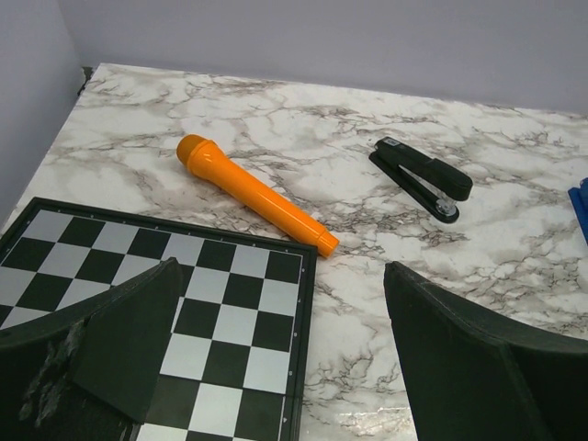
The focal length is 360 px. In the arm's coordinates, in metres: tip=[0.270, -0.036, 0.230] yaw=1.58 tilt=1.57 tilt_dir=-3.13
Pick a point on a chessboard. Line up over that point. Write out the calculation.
Chessboard: pixel (231, 380)
Where the gripper would land: (259, 396)
Offset right in the picture ≈ -0.024 m
Offset up in the picture ≈ 0.011 m
Picture right, in the arm's axes = (cos(yaw), sin(yaw)) = (cos(1.58), sin(1.58)) = (-0.009, 1.000)
Picture up, in the arm's axes = (-sin(yaw), cos(yaw)) = (-1.000, -0.009)
Move = offset right × picture right + offset up × picture up = -0.024 × (-0.009, 1.000) + 0.011 × (-1.000, -0.009) = (-0.011, -0.024) m
New position = tip + move = (0.270, -0.036) + (-0.011, -0.024) = (0.259, -0.060) m
Length of the move = √((-0.011)² + (-0.024)²) = 0.026 m
Lined up to begin with (within 0.02 m)? 0.026 ≥ 0.02, so no
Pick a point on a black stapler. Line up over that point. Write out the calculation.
Black stapler: pixel (395, 158)
Where the gripper would land: (259, 396)
Offset right in the picture ≈ 0.168 m
Offset up in the picture ≈ 0.309 m
Picture right, in the arm's axes = (cos(yaw), sin(yaw)) = (cos(1.58), sin(1.58)) = (-0.009, 1.000)
Picture up, in the arm's axes = (-sin(yaw), cos(yaw)) = (-1.000, -0.009)
Move = offset right × picture right + offset up × picture up = 0.168 × (-0.009, 1.000) + 0.309 × (-1.000, -0.009) = (-0.311, 0.165) m
New position = tip + move = (0.270, -0.036) + (-0.311, 0.165) = (-0.041, 0.129) m
Length of the move = √((-0.311)² + 0.165²) = 0.352 m
Lined up to begin with (within 0.02 m)? 0.352 ≥ 0.02, so no
